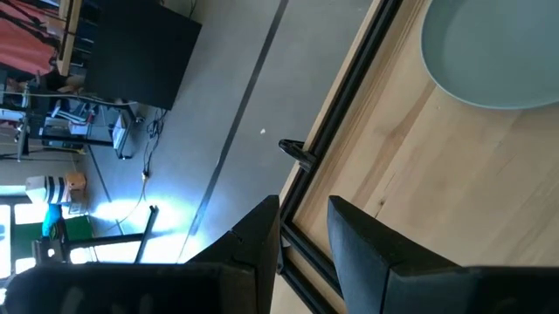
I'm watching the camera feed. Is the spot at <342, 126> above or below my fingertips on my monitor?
The spot at <342, 126> appears above the fingertips in the image.
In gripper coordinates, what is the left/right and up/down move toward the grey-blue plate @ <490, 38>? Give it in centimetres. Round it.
The alignment correction needed for the grey-blue plate @ <490, 38> in the tool frame is 22cm to the right and 7cm up.
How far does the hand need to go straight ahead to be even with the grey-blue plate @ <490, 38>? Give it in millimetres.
About 233mm, forward only.
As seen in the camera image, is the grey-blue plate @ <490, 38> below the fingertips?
No.
